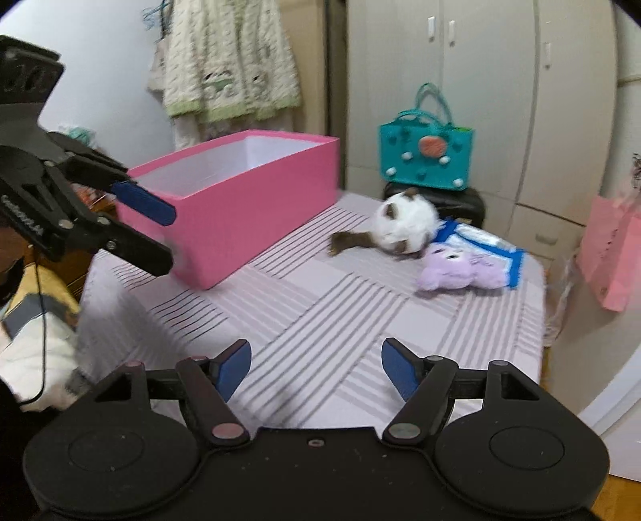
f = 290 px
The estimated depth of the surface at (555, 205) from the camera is 82.1cm.
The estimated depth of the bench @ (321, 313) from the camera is 28.4cm.
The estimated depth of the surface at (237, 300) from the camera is 29.8cm.
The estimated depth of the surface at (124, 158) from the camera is 120.5cm.
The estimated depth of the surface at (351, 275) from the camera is 32.9cm.
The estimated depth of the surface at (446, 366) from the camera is 9.0cm.
